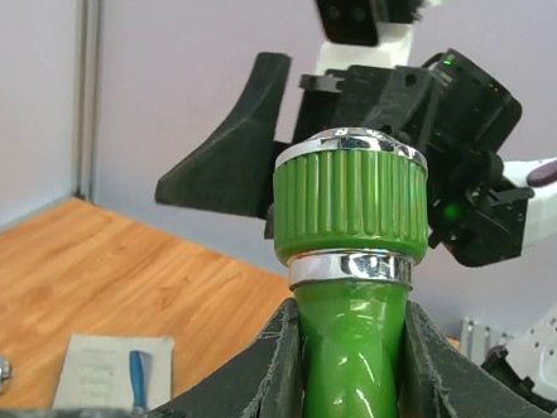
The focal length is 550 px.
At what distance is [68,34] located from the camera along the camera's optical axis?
92.2 centimetres

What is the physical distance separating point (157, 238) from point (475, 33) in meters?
0.589

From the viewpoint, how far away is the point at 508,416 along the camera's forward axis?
72 mm

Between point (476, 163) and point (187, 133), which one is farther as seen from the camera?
point (187, 133)

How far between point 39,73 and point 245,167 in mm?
687

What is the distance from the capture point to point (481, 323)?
2.885 ft

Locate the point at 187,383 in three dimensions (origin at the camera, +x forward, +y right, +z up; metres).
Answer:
(0.659, -0.107, -0.208)

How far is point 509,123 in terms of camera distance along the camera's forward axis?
14.49 inches

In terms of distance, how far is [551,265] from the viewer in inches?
31.55

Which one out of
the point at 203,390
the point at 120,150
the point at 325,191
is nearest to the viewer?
the point at 203,390

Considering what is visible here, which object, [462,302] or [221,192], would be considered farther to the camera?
[462,302]

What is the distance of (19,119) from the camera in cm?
88.4

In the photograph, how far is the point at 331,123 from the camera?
0.318 metres

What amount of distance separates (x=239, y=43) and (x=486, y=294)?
56.1 cm

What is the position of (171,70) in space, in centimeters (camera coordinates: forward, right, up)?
(92.9, -16.8, 22.2)

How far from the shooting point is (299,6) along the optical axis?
816mm

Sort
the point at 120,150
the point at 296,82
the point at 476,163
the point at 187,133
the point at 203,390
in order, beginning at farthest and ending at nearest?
the point at 120,150, the point at 187,133, the point at 296,82, the point at 476,163, the point at 203,390

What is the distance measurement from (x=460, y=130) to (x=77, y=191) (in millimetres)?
853

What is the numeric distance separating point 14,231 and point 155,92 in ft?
1.009

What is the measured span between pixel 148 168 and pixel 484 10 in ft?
2.014

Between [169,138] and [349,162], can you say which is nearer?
[349,162]

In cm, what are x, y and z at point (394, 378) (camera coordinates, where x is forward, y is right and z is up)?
(11.5, 2.5, -3.7)

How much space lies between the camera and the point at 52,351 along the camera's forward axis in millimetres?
671
